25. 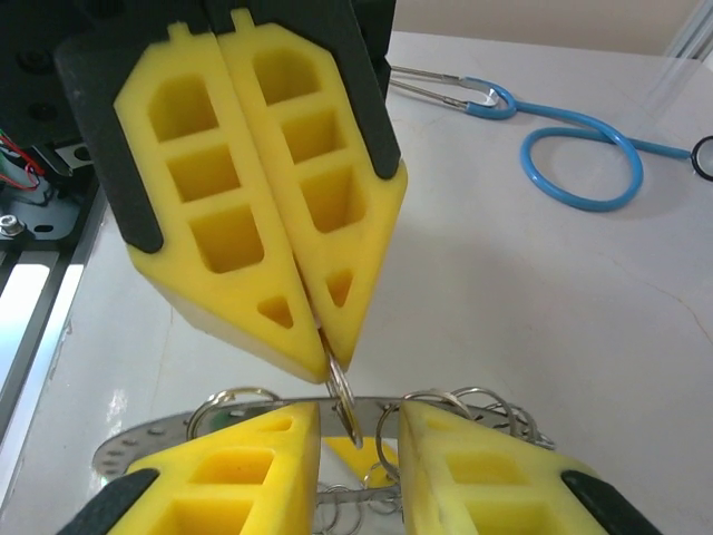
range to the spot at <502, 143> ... 0.414 m
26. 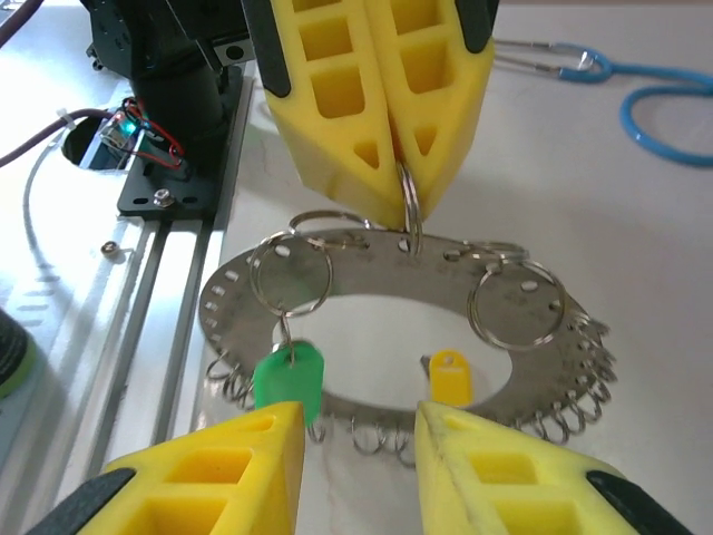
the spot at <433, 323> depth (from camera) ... 0.264 m
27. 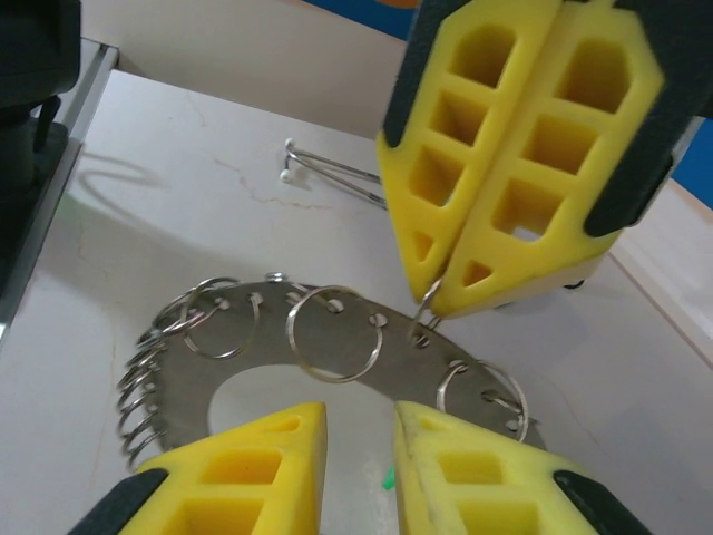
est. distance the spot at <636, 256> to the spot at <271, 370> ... 0.623 m
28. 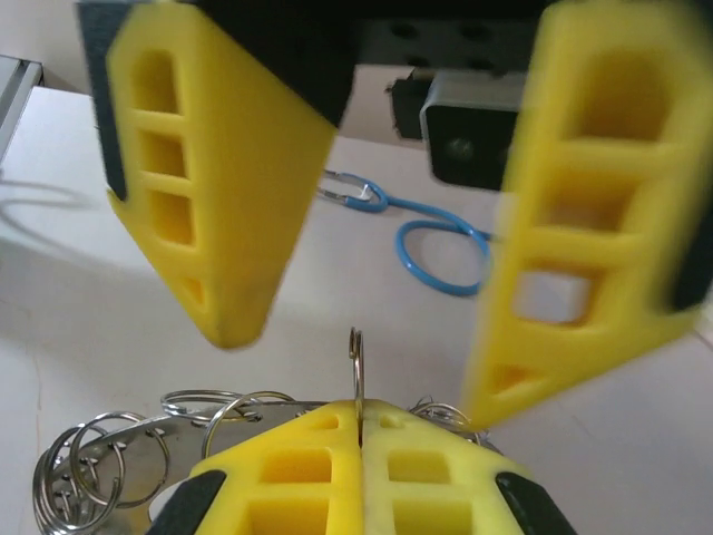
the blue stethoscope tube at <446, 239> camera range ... 0.495 m
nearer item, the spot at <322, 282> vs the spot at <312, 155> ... The spot at <312, 155>
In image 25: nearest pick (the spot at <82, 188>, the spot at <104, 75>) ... The spot at <104, 75>
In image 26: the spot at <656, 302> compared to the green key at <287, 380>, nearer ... The green key at <287, 380>
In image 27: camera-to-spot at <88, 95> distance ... 0.436 m
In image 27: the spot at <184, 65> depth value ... 0.555 m
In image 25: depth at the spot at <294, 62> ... 0.082 m
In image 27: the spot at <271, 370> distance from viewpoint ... 0.289 m
